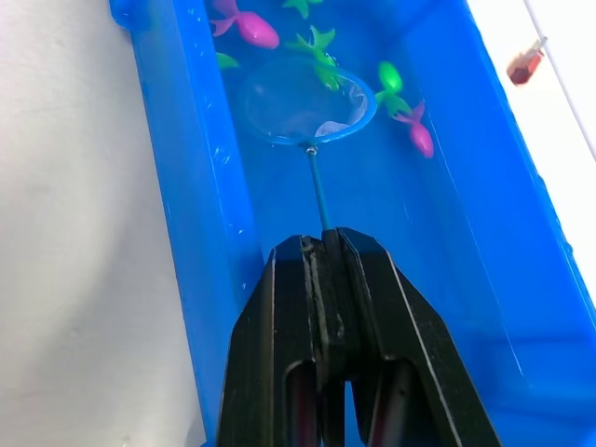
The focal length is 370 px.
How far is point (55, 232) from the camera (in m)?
0.141
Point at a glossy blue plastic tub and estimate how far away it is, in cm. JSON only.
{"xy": [464, 219], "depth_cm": 22.8}
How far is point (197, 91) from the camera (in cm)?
10.6
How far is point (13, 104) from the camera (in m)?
0.147
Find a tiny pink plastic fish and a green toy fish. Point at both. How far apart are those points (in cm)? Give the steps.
Tiny pink plastic fish: at (421, 137), depth ≈ 23.5 cm
Green toy fish: at (389, 78), depth ≈ 23.0 cm
Difference across the image ≈ 4.2 cm
Depth difference = 23.5 − 23.0 = 0.5 cm
Distance = √(difference across the image² + depth difference²) = √(4.2² + 0.5²) = 4.2 cm
